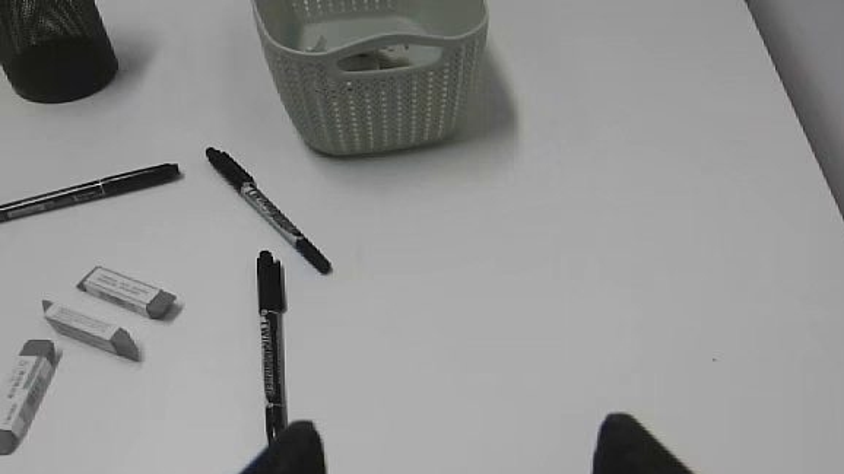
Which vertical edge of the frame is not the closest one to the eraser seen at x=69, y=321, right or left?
right

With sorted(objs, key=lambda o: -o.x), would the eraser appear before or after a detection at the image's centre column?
after

